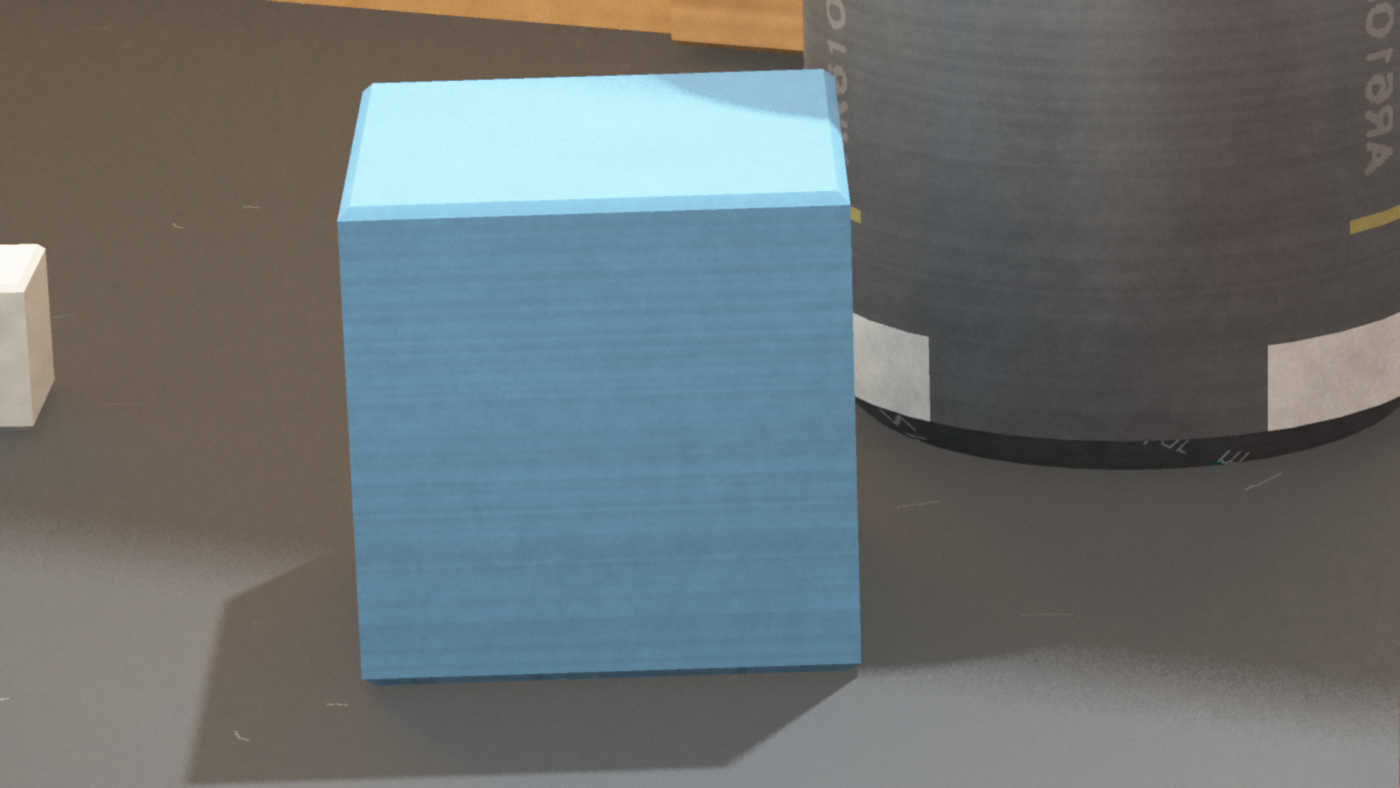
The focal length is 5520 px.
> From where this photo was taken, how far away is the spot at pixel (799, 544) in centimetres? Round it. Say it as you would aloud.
Sixty-five centimetres
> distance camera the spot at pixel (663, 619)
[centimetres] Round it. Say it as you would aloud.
Sixty-six centimetres
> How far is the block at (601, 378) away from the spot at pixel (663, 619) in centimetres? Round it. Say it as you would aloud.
Three centimetres
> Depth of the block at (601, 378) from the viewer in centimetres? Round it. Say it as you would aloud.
Sixty-five centimetres
